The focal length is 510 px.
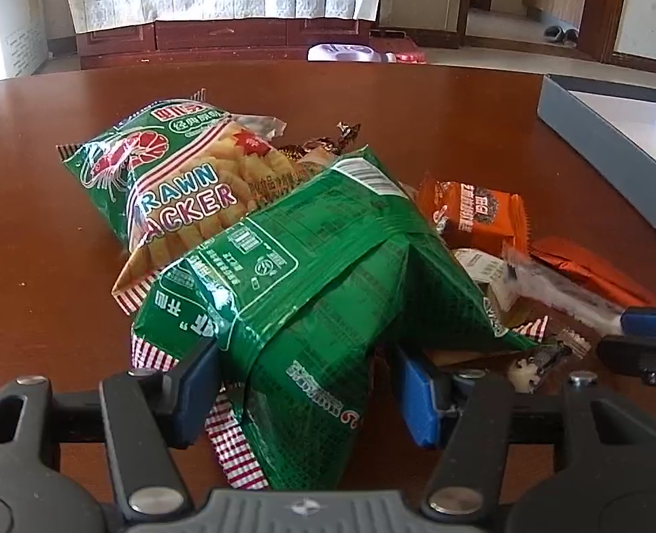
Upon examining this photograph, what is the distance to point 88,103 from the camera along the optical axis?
0.43m

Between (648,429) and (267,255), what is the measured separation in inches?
4.17

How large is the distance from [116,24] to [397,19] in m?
1.30

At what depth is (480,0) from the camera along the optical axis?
11.233 ft

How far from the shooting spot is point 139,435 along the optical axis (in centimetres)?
8.1

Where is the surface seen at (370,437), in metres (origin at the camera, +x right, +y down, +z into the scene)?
(0.017, 0.067, 0.192)

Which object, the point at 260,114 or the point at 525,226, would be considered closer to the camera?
the point at 525,226

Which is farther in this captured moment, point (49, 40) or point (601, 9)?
point (601, 9)

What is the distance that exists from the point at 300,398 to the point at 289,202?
2.44 inches

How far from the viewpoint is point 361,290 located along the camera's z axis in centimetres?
12.9

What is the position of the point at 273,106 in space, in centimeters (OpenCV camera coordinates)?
(-4.7, -14.0, 43.1)

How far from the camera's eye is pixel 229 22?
5.907ft

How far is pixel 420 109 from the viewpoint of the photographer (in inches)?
17.57

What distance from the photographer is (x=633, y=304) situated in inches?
9.55

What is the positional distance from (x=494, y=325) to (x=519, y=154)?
0.29 metres

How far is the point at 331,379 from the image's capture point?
0.12 metres

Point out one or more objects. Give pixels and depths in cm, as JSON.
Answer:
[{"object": "green snack bag", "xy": [309, 294], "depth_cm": 12.9}, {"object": "prawn cracker bag", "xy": [166, 185], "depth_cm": 22.4}]
